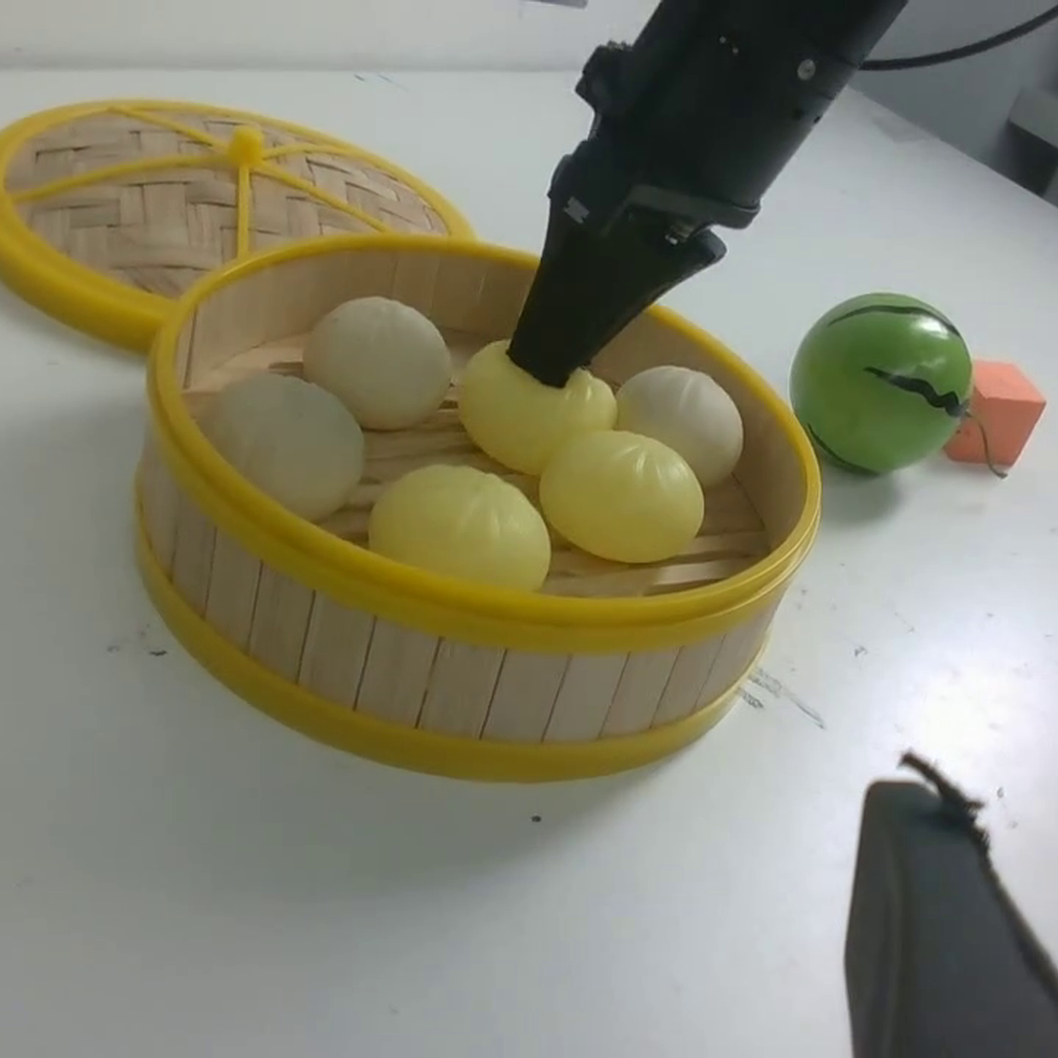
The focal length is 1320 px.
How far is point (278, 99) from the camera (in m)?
0.767
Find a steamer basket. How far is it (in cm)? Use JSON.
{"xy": [132, 193], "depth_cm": 55.9}
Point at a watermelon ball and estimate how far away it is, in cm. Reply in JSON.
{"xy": [883, 362], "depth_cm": 54.2}
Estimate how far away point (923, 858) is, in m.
0.100
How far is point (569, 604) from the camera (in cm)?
35.7
